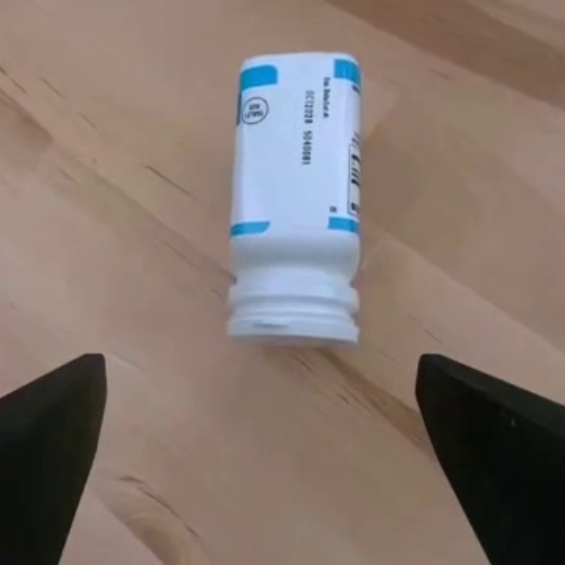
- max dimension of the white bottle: 83 millimeters
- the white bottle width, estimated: 34 millimeters
